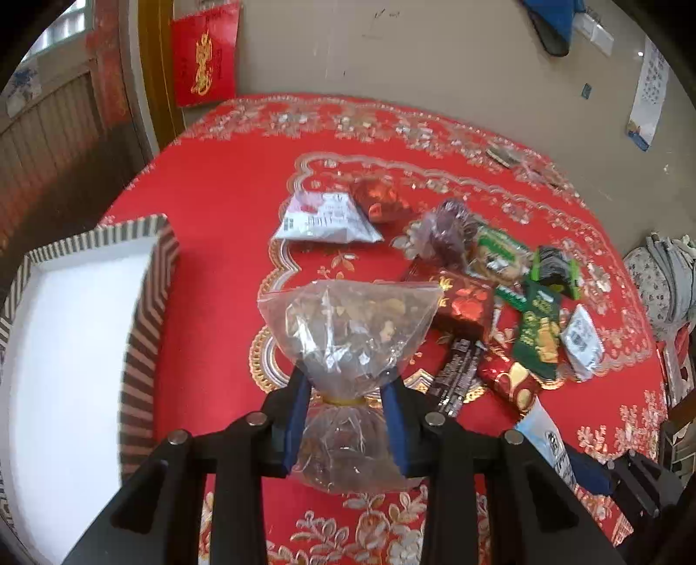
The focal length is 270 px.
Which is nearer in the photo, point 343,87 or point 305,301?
point 305,301

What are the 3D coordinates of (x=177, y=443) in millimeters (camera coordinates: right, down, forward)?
(-52, 46, 63)

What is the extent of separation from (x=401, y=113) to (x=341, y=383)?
0.531 metres

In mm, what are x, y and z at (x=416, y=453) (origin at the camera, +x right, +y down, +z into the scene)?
(22, 46, 68)

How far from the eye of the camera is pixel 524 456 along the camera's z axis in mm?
54

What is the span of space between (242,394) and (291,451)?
0.265ft

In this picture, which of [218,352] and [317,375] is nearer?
[317,375]

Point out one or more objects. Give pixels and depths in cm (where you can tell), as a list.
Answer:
- white packet (326, 219): 19.0 cm
- striped-rim tray (147, 304): 13.4 cm
- dark red foil box (460, 304): 15.5 cm
- bench (217, 195): 23.0 cm
- purple-filled clear bag (448, 226)
- red foil sweet (380, 200): 19.2 cm

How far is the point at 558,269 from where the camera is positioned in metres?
0.197

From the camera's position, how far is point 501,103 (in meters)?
0.417

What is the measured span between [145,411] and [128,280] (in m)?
0.111

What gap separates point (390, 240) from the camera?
0.219 meters

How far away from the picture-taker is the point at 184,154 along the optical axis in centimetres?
27.4

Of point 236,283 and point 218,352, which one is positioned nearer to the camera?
point 218,352

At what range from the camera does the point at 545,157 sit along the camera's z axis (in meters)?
0.486

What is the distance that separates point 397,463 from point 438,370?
9.9cm

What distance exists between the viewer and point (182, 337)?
0.152 metres

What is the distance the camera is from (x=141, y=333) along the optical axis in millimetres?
123
